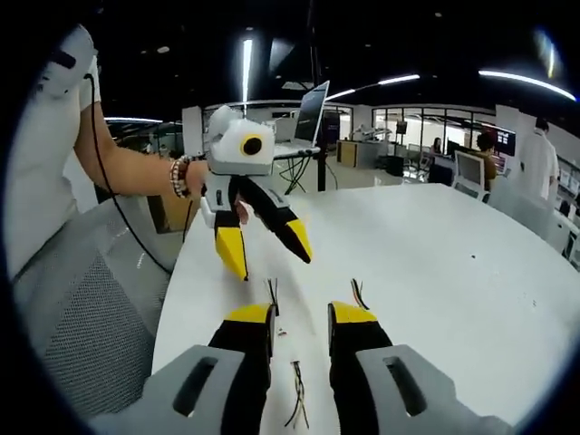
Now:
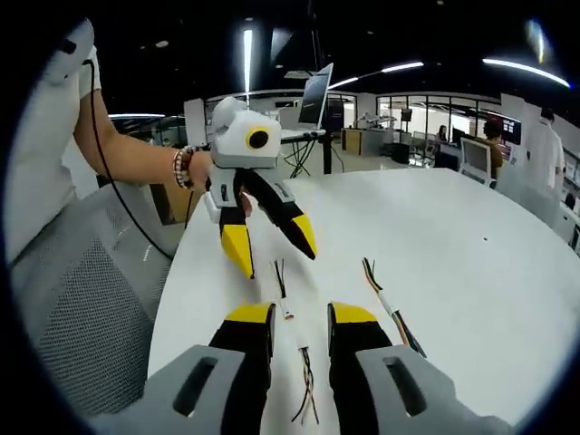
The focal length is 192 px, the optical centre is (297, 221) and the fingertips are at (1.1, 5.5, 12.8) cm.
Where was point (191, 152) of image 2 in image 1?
[188, 162]
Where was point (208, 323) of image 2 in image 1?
[206, 333]
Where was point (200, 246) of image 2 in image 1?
[198, 258]
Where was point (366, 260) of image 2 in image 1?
[354, 281]
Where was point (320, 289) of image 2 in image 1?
[311, 307]
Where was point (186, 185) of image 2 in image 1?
[183, 194]
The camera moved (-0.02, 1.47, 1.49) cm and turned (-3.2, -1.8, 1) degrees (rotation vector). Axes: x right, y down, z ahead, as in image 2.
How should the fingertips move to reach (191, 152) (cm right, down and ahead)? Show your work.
In image 1: (188, 162)
Lens distortion: too large to triangulate
Estimated depth ≈ 23.3 cm
Right of the camera ≈ -15.2 cm
Down from the camera ≈ -9.8 cm
Offset = (right, down, depth) − fingertips = (-15.2, -9.8, 23.3) − (1.1, 5.5, 12.8) = (-16.3, -15.3, 10.5) cm
Between the fingers? no
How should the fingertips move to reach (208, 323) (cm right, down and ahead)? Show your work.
In image 1: (206, 333)
Lens distortion: too large to triangulate
Estimated depth ≈ 17.6 cm
Right of the camera ≈ -9.9 cm
Down from the camera ≈ 11.5 cm
Offset = (right, down, depth) − fingertips = (-9.9, 11.5, 17.6) − (1.1, 5.5, 12.8) = (-11.0, 6.0, 4.8) cm
Between the fingers? no
